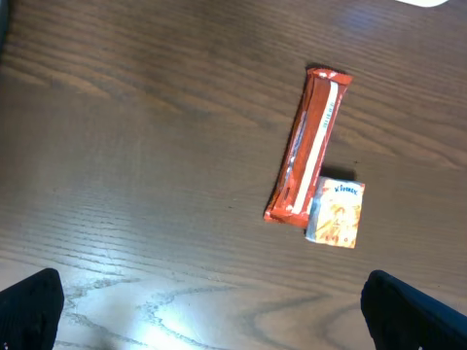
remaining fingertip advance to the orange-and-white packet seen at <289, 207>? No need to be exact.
Estimated 23 centimetres.
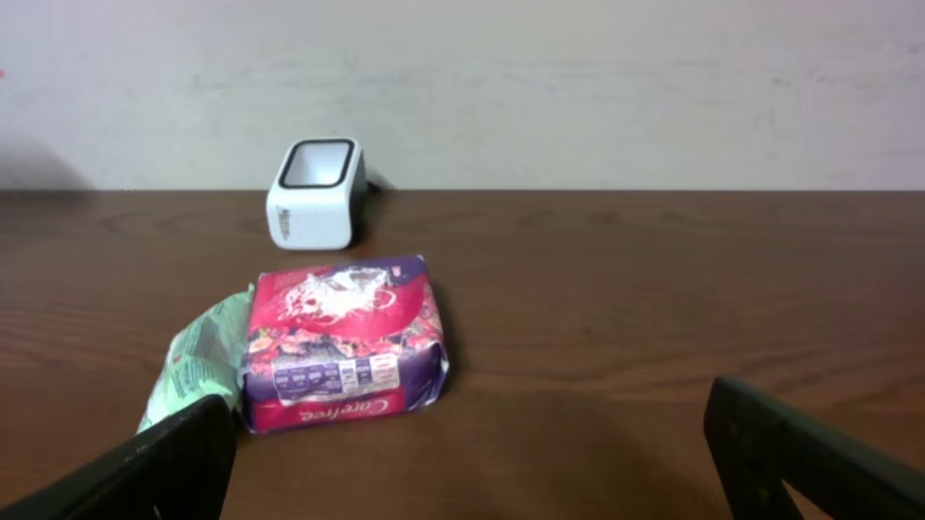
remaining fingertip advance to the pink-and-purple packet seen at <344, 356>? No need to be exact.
Estimated 16 centimetres.
